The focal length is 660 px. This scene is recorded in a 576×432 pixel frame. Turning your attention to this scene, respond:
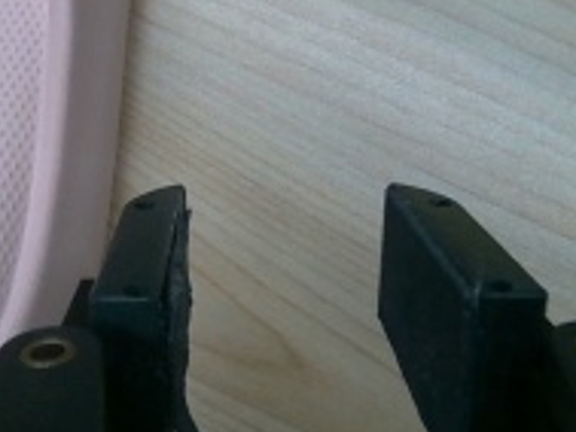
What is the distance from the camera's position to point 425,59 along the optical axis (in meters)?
0.165

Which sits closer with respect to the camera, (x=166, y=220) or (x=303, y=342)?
(x=166, y=220)

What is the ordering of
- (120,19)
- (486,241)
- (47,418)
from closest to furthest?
1. (47,418)
2. (486,241)
3. (120,19)

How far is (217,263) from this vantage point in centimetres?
15.4

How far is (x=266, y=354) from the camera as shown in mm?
152

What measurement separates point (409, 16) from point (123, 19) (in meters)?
0.070

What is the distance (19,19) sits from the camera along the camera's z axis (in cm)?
13.1

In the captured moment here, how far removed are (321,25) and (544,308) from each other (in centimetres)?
10.9

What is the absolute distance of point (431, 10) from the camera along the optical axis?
167 mm

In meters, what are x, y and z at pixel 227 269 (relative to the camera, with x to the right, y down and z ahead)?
(-0.015, 0.012, 0.154)

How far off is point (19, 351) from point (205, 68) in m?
0.107

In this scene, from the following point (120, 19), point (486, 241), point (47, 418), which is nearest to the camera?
point (47, 418)

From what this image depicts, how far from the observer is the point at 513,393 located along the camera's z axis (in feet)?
0.253

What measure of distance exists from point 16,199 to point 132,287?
2.58 inches

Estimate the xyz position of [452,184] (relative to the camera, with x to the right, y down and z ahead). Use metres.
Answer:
(0.038, -0.008, 0.160)

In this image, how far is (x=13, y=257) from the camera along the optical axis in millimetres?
125

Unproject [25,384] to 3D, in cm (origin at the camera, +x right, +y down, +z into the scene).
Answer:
(-2.6, 1.7, 6.3)

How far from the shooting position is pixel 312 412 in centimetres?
15.0

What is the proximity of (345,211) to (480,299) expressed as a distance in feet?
0.278

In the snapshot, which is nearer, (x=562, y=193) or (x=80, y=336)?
(x=80, y=336)

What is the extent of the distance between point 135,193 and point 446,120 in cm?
7.7

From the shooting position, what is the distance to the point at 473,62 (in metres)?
0.165
